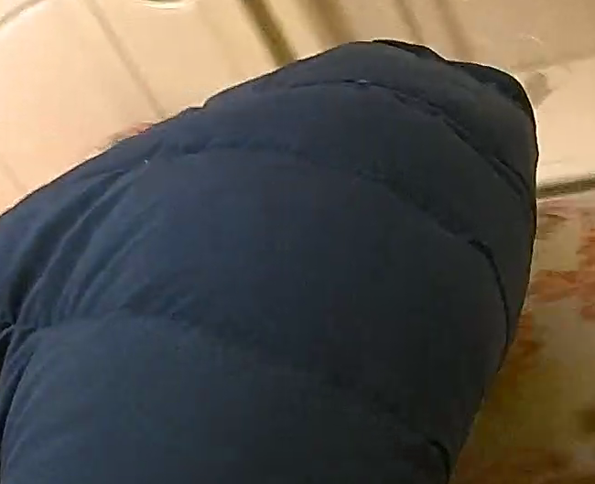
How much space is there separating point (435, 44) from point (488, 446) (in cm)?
91.5

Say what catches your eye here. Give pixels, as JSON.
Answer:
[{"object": "jacket", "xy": [221, 392]}]

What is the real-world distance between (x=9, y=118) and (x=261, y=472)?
1.593 m

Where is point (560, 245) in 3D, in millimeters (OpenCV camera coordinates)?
(170, -3, 334)

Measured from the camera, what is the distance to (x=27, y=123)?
1.396 metres

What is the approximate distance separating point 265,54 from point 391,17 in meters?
0.261

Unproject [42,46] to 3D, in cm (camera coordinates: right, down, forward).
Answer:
(-59.3, -50.1, 122.7)

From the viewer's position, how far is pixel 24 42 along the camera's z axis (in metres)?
1.231

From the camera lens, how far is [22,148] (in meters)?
1.461

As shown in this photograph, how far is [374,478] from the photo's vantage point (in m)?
0.078

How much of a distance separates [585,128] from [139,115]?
96.1 centimetres

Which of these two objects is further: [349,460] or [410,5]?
[410,5]

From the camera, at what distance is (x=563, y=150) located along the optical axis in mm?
707

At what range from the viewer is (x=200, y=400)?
0.256 feet

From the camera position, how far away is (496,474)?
0.220 m

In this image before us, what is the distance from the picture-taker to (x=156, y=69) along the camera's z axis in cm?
118.3
